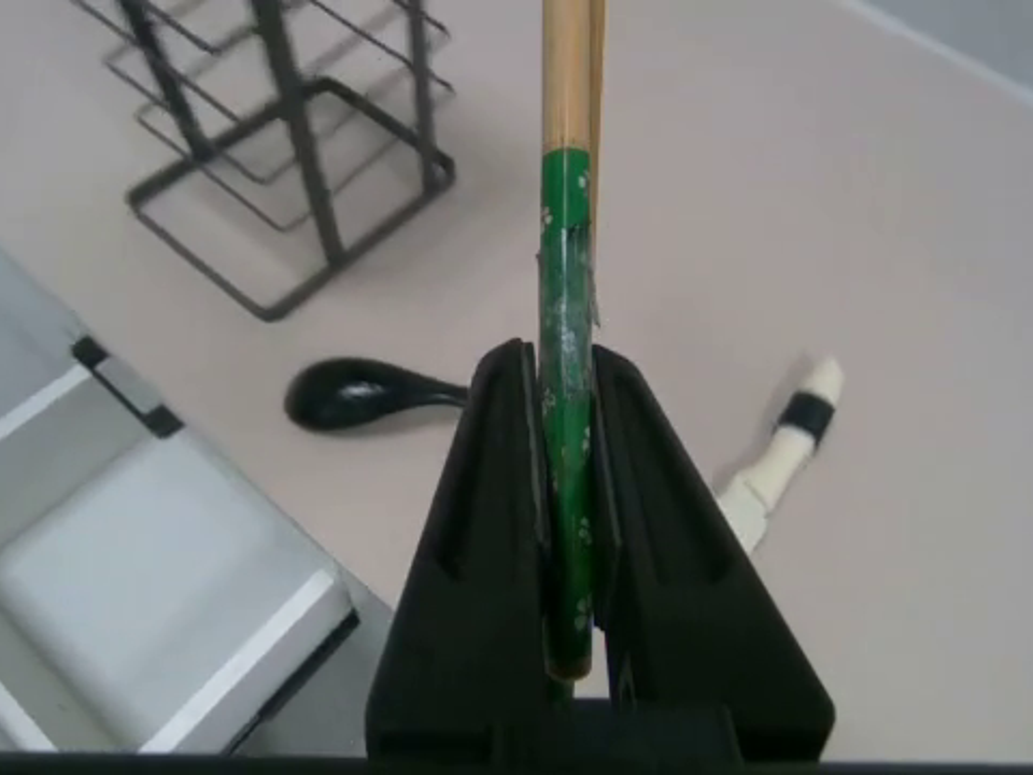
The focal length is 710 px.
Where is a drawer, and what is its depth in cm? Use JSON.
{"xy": [87, 599], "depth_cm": 68.4}
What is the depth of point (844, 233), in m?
0.524
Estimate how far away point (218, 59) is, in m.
0.516
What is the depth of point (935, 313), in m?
0.496
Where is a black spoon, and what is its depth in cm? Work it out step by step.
Pixel: (349, 390)
Opposite edges: (375, 360), (375, 418)
Size in pixels = 418 − 360 = 58 px
True size ≈ 3.0 cm
Distance = focal length × true size / size in pixels = 710 × 3.0 / 58 = 36.7 cm
